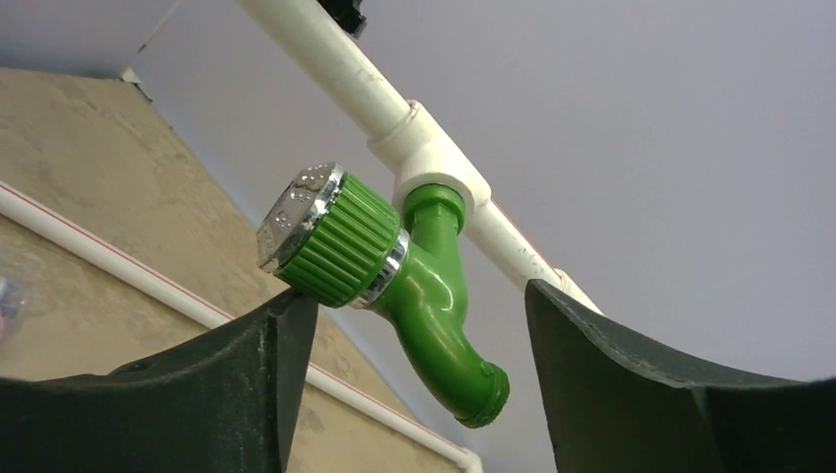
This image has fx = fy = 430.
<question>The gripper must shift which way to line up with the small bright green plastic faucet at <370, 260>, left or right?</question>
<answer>I'd say left.</answer>
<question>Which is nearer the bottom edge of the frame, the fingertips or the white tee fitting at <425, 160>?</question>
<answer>The fingertips are closer to the bottom edge than the white tee fitting at <425, 160>.</answer>
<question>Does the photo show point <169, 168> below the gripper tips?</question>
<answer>No.</answer>
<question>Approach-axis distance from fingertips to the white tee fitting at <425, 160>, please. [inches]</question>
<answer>2.7 inches along the approach axis.</answer>
